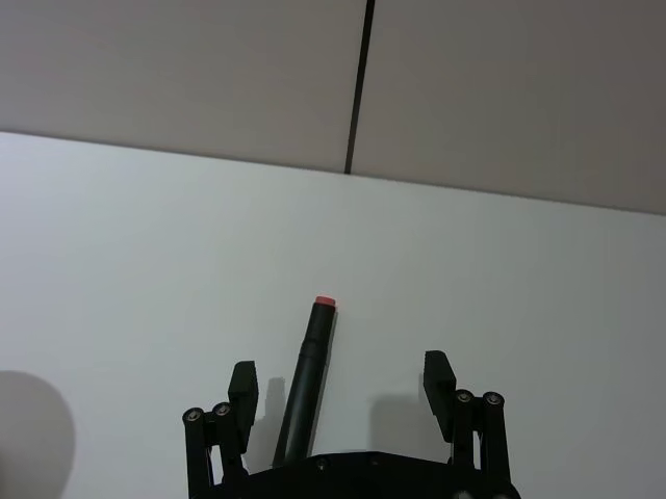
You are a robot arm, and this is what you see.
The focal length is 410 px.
the dark marker near (310, 374) camera distance ... 21.7 centimetres
pixel (408, 404) camera distance ... 22.5 centimetres
pixel (386, 277) camera distance ... 26.9 centimetres
pixel (117, 285) camera distance ... 25.7 centimetres
pixel (445, 447) camera distance ... 21.4 centimetres
